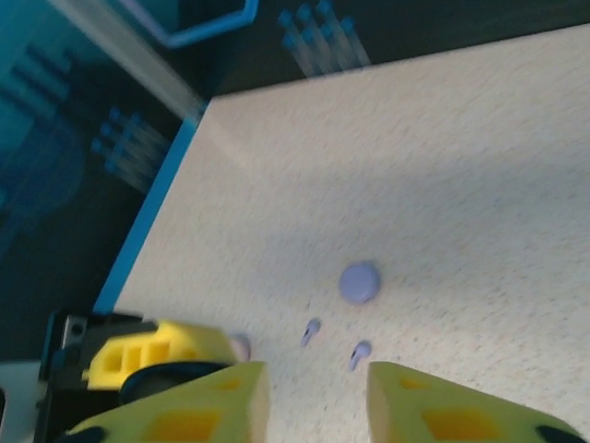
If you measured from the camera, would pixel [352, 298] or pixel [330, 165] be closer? pixel [352, 298]
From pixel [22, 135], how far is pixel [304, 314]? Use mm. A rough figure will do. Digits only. 553
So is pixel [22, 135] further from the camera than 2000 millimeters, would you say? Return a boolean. False
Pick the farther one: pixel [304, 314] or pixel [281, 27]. pixel [281, 27]
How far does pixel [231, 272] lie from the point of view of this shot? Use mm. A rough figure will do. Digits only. 639
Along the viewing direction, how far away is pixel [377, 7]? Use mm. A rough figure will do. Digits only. 597
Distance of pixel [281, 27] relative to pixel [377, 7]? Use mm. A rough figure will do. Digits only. 166
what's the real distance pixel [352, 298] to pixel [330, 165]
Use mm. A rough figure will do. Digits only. 226
